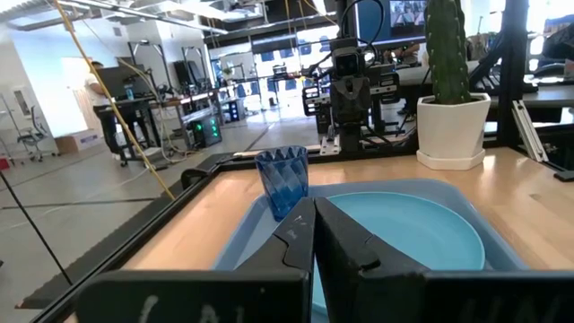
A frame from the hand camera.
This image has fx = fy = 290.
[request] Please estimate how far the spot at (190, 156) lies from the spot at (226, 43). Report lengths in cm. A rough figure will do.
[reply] They're about 266 cm apart.
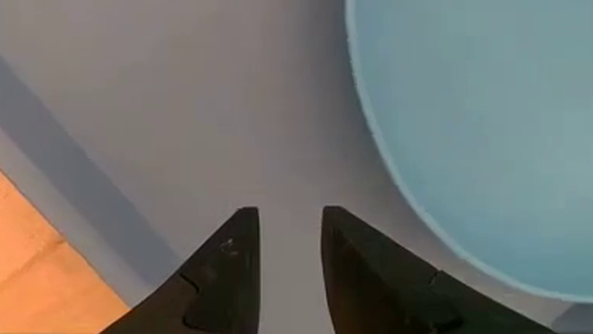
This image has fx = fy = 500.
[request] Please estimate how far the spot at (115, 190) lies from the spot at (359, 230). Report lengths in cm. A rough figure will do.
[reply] They're about 12 cm apart.
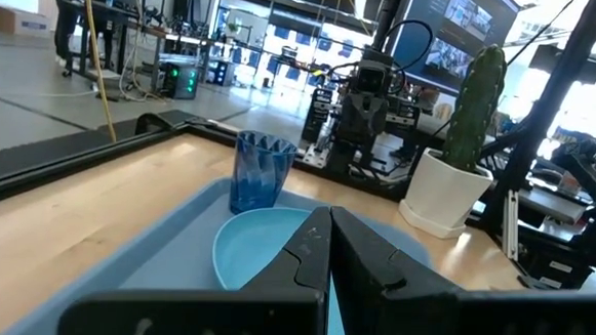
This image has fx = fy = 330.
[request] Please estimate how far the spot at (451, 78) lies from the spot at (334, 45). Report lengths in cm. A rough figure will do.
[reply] They're about 473 cm apart.
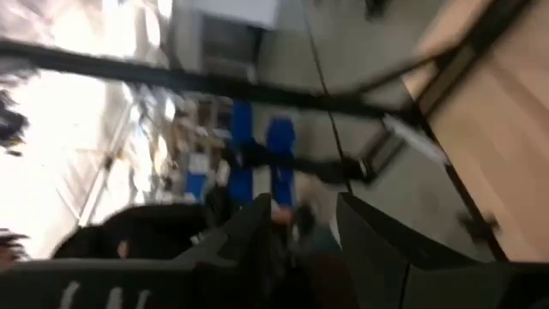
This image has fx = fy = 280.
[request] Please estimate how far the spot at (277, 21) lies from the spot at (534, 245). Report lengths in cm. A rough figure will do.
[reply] They're about 585 cm apart.
